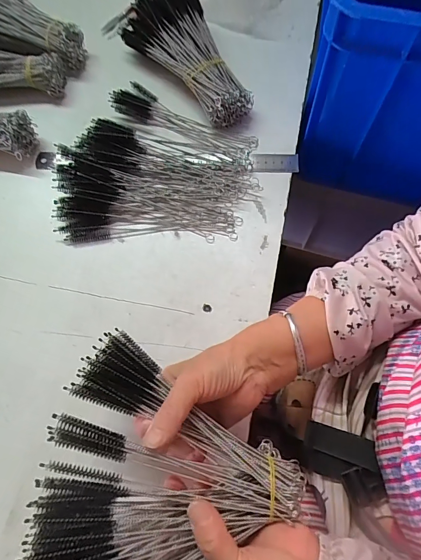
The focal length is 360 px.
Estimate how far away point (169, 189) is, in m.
0.41
